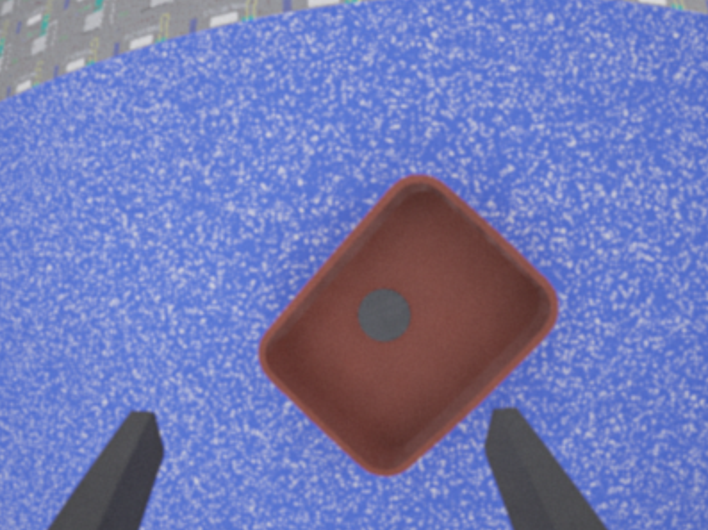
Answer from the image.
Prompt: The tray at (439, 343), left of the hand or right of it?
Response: Right

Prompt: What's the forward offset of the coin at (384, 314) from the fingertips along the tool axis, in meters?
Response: 0.085 m

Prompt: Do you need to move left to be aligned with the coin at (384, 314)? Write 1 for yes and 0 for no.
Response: 0

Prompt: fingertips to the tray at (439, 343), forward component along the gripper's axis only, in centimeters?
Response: 7.6 cm

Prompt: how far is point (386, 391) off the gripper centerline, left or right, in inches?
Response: Right: 1.1 in

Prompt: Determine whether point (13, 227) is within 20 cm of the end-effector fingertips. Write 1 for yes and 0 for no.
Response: 0

